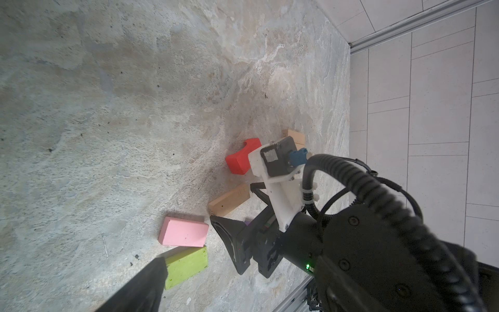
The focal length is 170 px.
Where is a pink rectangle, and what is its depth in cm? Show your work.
Location: (181, 232)
Opposite edges: (161, 230), (206, 237)
Size in pixels = √((206 − 161)² + (237 − 230)²) = 46 px
True size ≈ 6.2 cm
Depth = focal length × true size ÷ size in pixels = 170 × 6.2 ÷ 46 = 22.9 cm
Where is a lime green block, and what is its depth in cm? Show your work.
Location: (188, 262)
Opposite edges: (178, 253), (190, 277)
Size in pixels = √((190 − 178)² + (277 − 253)²) = 27 px
True size ≈ 3.4 cm
Depth = focal length × true size ÷ size in pixels = 170 × 3.4 ÷ 27 = 21.4 cm
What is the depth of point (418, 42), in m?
0.595
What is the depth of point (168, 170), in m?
0.225
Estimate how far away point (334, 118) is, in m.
0.587
